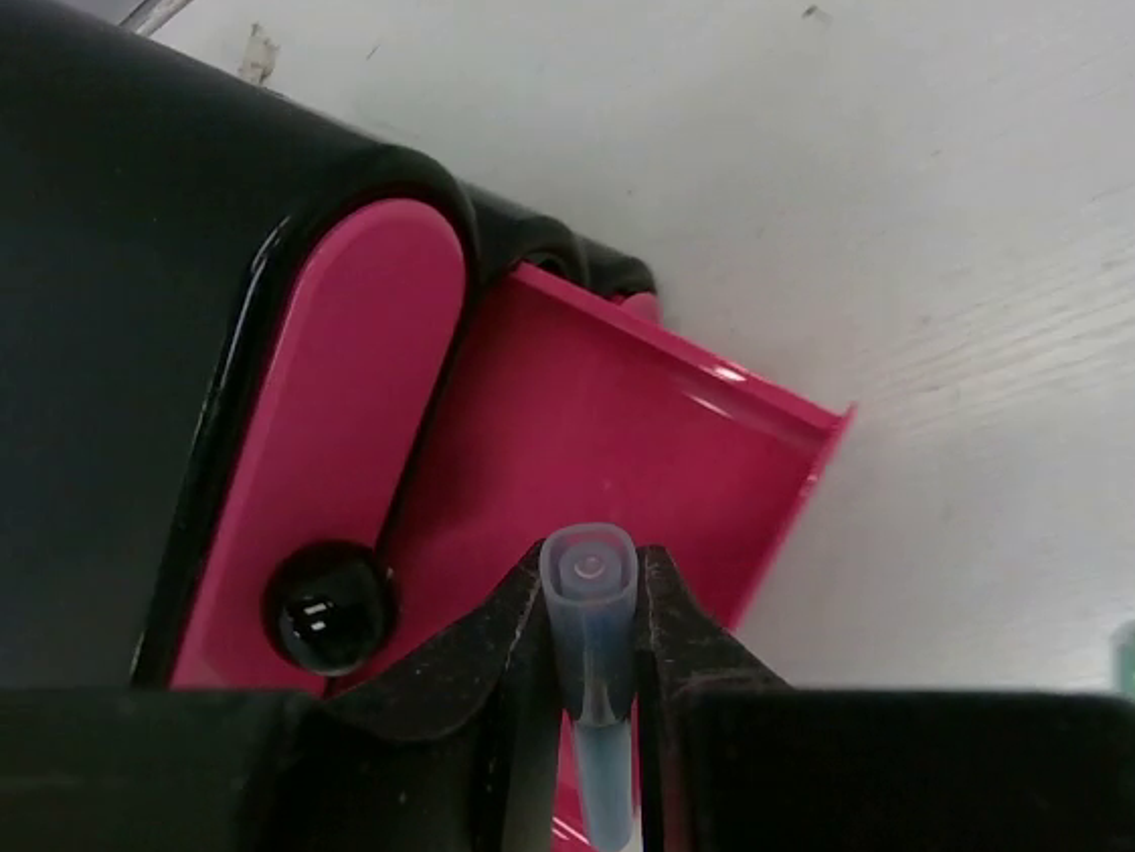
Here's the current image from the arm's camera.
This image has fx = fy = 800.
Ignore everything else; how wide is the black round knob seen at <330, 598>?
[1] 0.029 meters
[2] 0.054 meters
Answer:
1
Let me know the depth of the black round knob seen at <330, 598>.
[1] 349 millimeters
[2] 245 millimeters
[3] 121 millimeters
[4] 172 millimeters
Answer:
4
